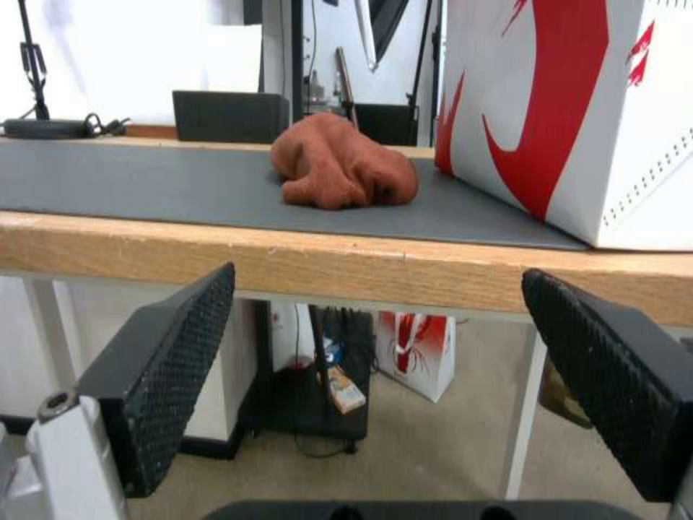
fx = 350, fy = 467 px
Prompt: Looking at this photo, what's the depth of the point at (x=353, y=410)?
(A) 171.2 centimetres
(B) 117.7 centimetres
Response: B

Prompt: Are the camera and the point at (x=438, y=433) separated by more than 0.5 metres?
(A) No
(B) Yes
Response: B

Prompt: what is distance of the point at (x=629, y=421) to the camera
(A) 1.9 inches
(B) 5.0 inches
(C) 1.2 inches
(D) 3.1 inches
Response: D

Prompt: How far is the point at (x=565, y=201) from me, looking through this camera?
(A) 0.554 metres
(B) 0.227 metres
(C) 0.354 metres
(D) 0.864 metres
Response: B

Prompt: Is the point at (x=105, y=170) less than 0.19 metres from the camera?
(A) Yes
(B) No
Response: B

